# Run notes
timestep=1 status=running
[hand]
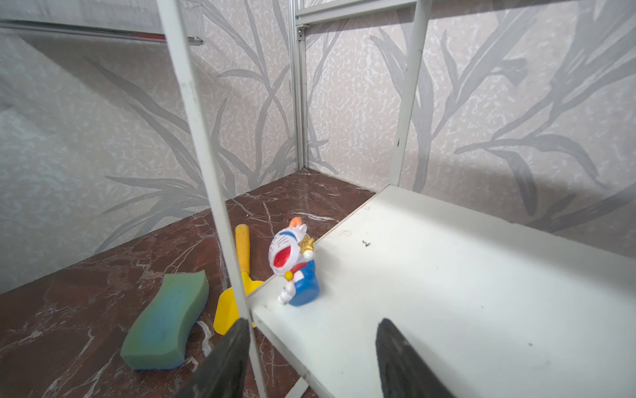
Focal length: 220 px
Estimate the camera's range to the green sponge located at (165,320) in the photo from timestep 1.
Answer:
approx. 27.0 centimeters
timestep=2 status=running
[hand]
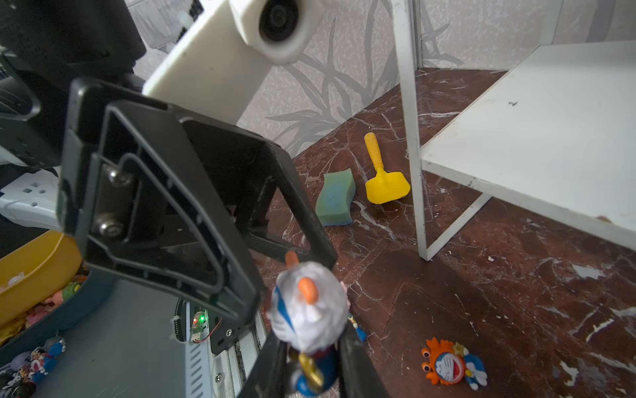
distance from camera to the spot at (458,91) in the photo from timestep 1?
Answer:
approx. 43.6 centimeters
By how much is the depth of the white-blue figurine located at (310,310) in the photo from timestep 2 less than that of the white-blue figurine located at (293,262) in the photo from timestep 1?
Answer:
5.3 centimeters
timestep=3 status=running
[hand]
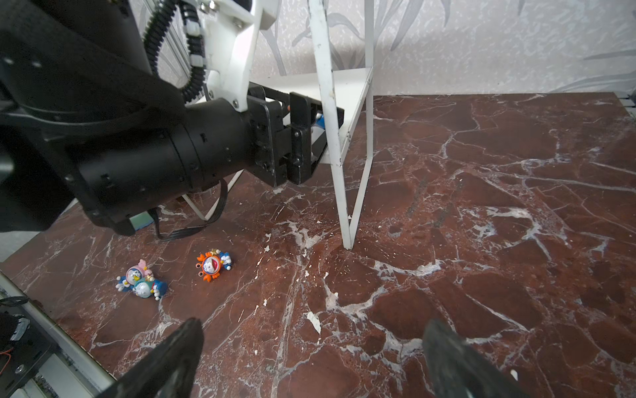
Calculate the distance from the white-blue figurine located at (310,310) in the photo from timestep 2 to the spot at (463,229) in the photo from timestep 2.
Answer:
approx. 32.1 centimeters
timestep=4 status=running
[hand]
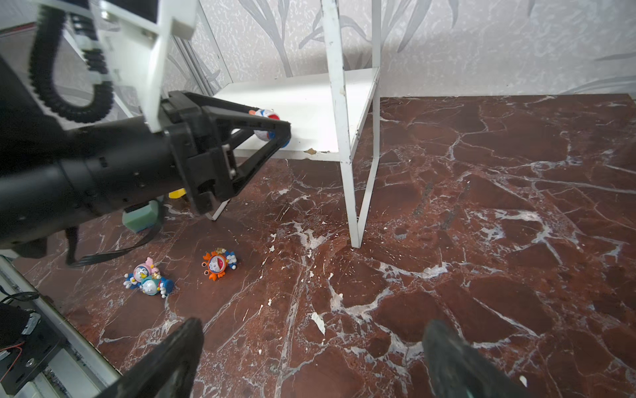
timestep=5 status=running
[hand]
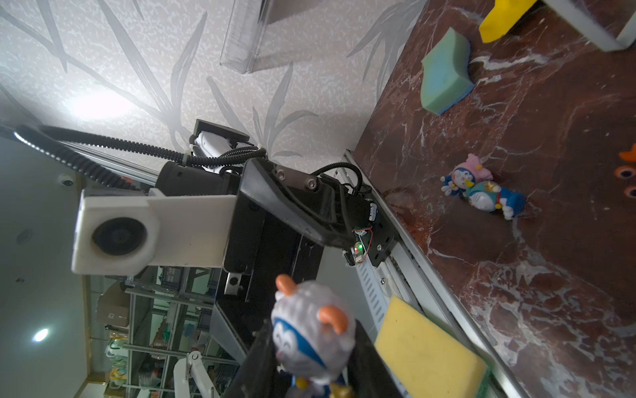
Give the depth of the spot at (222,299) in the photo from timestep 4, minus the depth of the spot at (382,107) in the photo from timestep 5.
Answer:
-23.0 centimeters
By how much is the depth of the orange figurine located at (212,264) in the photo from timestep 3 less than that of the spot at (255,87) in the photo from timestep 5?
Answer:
28.5 centimeters
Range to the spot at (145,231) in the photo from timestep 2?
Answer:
approx. 9.5 centimeters
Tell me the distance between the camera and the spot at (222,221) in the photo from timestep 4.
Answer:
approx. 43.6 centimeters
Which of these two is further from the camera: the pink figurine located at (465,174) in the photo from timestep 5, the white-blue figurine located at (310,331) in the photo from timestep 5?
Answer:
the pink figurine
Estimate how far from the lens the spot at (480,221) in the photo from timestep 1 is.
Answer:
approx. 19.5 centimeters
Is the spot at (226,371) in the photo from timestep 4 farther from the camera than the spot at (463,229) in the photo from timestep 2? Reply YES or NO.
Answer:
NO
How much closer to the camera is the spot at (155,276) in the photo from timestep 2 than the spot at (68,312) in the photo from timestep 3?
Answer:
28.5 centimeters
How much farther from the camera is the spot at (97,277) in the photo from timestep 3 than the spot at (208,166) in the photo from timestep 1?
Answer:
31.9 centimeters
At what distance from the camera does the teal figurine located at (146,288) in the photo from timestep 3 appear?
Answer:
approx. 34.2 centimeters
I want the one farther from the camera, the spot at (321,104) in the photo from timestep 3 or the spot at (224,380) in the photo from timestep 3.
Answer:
the spot at (224,380) in the photo from timestep 3
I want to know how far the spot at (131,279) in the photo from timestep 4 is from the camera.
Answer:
approx. 37.0 centimeters
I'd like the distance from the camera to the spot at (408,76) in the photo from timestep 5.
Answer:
approx. 48.5 centimeters
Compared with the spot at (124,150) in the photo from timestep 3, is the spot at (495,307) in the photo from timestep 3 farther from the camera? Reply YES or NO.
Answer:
YES
